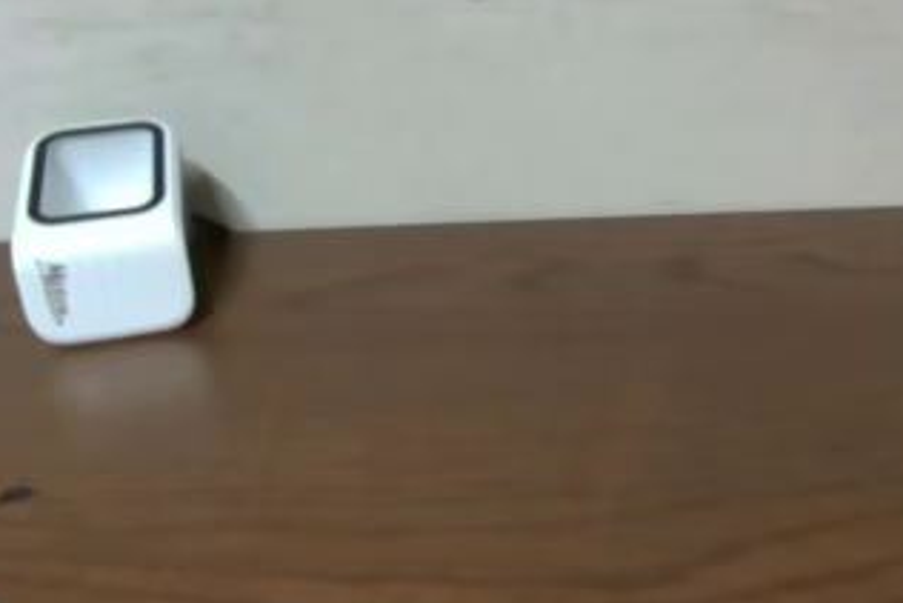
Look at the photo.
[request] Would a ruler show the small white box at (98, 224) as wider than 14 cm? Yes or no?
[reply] no
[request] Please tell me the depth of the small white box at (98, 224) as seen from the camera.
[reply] 47.1 cm
